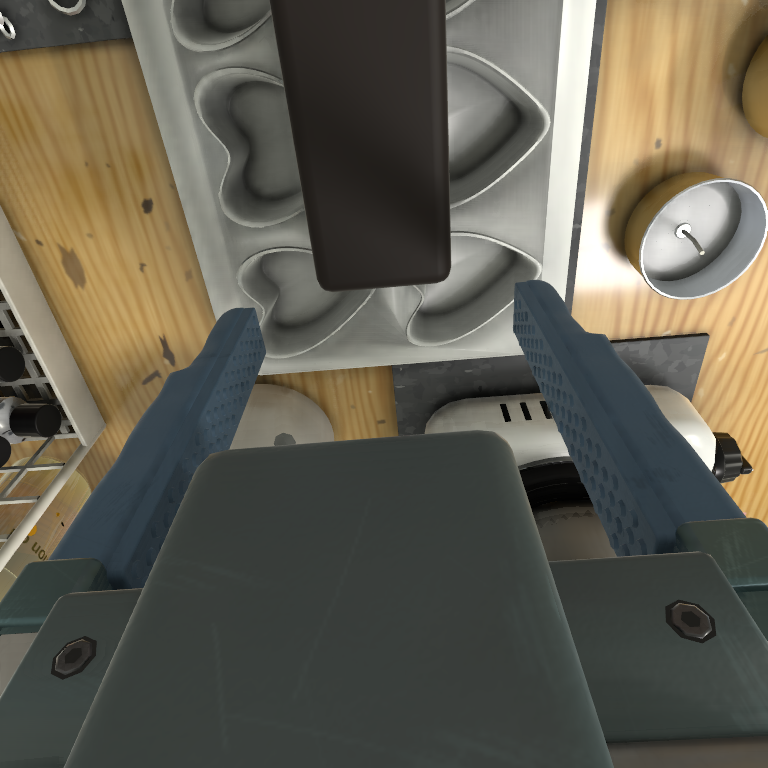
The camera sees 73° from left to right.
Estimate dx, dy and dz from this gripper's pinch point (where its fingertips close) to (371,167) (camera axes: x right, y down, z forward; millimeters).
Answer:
(-5, -51, 6)

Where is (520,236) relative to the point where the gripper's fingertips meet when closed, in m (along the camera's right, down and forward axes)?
(0.061, -0.046, 0.069)

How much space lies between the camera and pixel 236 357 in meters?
0.14

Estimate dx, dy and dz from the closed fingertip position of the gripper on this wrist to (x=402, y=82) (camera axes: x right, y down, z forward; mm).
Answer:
(5, -72, -7)

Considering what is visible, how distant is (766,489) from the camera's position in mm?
362

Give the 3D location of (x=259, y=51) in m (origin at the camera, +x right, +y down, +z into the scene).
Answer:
(-0.047, -0.126, 0.198)

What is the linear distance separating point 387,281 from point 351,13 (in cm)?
8.3

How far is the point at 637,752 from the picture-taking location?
0.149 ft

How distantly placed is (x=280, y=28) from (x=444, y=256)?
0.09m

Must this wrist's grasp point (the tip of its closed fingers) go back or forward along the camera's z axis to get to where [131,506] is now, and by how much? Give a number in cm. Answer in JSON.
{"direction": "back", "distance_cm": 7.5}

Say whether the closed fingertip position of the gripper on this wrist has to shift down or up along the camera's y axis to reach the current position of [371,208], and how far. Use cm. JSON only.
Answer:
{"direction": "up", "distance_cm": 4.0}

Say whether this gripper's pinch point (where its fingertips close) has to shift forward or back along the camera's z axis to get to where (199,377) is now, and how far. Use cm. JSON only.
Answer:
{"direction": "back", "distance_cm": 3.9}

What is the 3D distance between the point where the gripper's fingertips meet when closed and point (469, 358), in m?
0.11

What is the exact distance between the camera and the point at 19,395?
305 millimetres

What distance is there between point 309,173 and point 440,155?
4.4 centimetres

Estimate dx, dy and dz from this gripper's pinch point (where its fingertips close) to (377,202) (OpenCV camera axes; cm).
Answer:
(-0.3, -4.2, 1.3)

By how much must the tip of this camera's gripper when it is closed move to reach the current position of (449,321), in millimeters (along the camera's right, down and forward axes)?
(34, -12, 108)

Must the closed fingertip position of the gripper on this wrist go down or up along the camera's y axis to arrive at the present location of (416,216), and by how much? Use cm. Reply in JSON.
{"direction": "up", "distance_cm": 3.8}

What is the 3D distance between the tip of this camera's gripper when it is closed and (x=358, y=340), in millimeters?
99

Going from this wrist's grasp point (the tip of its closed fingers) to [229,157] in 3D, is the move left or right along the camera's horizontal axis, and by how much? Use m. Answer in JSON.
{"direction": "left", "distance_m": 0.065}
